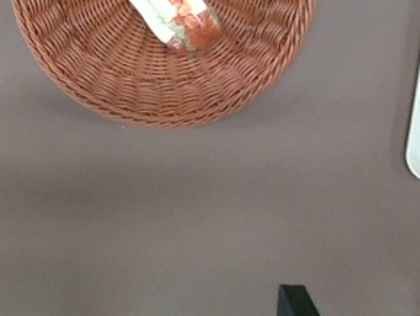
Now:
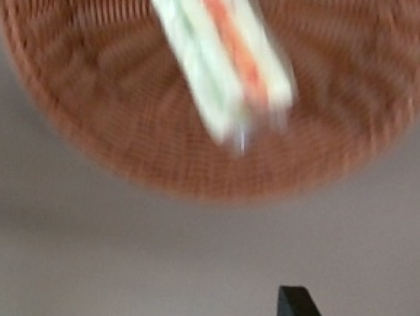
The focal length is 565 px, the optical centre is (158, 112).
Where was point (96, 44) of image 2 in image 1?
[86, 33]
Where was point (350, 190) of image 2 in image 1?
[289, 112]
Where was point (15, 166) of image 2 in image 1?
[40, 145]
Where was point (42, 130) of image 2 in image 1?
[56, 110]
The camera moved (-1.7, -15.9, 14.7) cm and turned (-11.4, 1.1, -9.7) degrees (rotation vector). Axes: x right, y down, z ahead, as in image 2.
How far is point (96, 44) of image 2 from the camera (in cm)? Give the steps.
Match in image 1: (86, 33)
Lens distortion: small
With the camera's turn undone = (86, 33) rotated by (11.4, -1.1, 9.7) degrees = (96, -99)
Disparity in y = -99 - 44 = -143 px
Pixels from centre = -99 - 112 = -211 px
Depth = (focal length · move down - pixels from centre · move ahead) / disparity = (565 · (-15.9) - (-211) · 14.7) / (-143) = (-8983.5 - (-3101.7)) / (-143) = -5881.8 / (-143) = 41.1 cm
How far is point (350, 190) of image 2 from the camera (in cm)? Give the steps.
Match in image 1: (289, 112)
Lens distortion: small
With the camera's turn undone = (289, 112) rotated by (11.4, -1.1, 9.7) degrees = (287, 21)
Disparity in y = 21 - 190 = -169 px
Pixels from centre = 21 - 112 = -91 px
Depth = (focal length · move down - pixels from centre · move ahead) / disparity = (565 · (-15.9) - (-91) · 14.7) / (-169) = (-8983.5 - (-1337.7)) / (-169) = -7645.8 / (-169) = 45.2 cm
